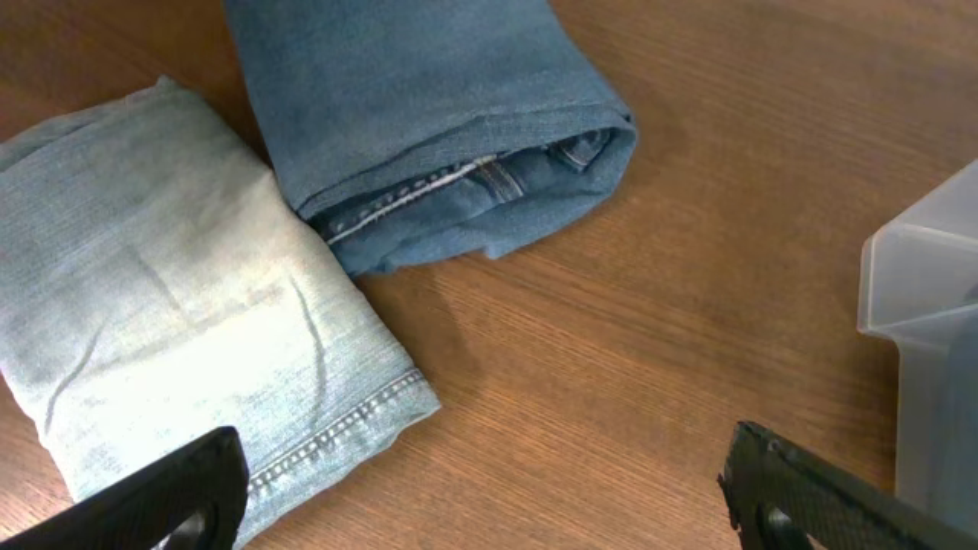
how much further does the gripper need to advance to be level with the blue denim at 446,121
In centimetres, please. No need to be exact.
19

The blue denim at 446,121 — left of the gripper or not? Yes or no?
yes

